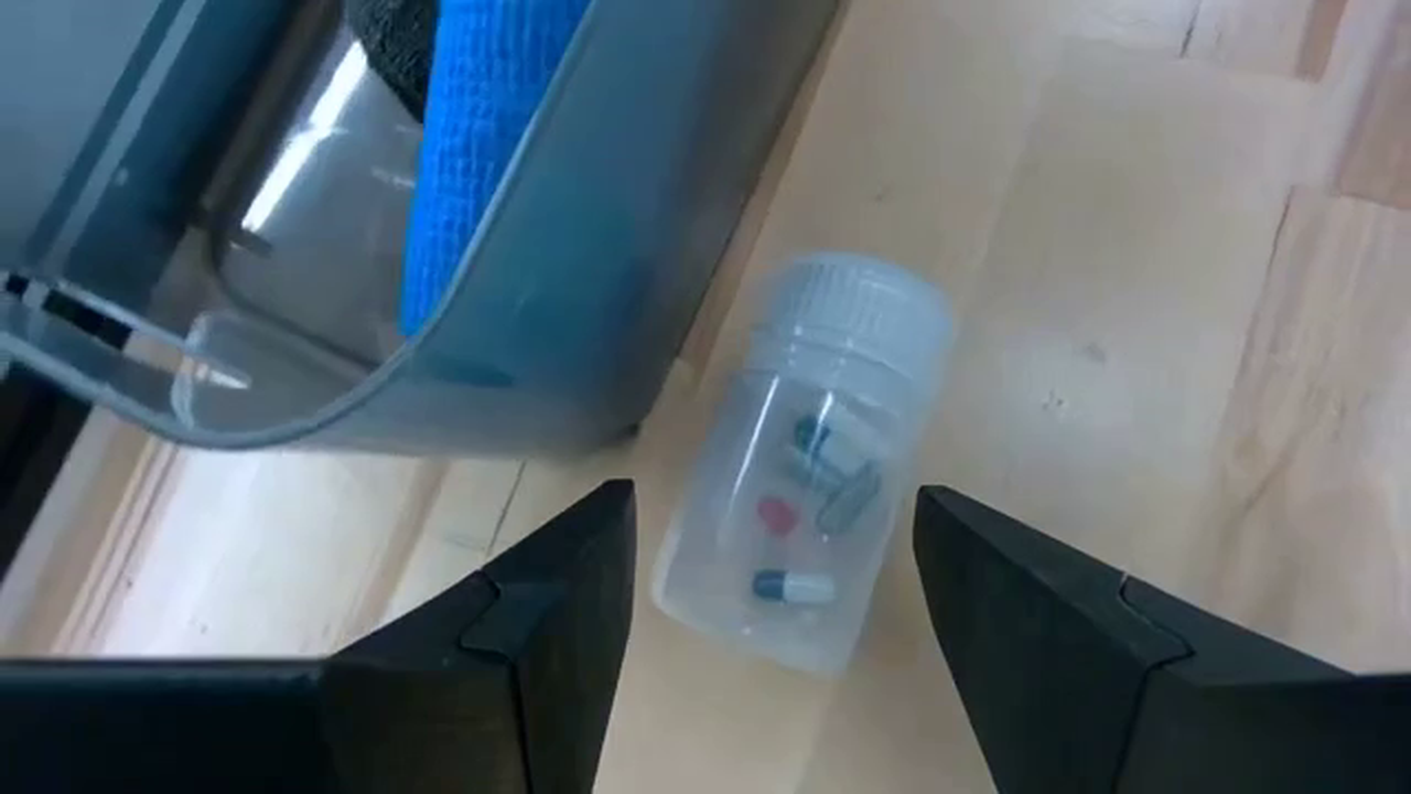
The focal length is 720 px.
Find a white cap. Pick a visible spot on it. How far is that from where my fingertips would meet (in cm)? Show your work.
Where the fingertips would meet: at (776, 529), depth ≈ 11.0 cm
White cap: at (854, 305), depth ≈ 11.4 cm
Forward = object depth - fingertip depth = 11.4 - 11.0 = 0.4 cm
Right of the fingertips ≈ 1.3 cm
Down from the fingertips ≈ -3.5 cm
Total distance = √(forward² + right² + down²) = √(0.4² + 1.3² + (-3.5)²) = 3.8 cm
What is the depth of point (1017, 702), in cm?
8.0
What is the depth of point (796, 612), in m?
0.118
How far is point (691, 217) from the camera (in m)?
0.121
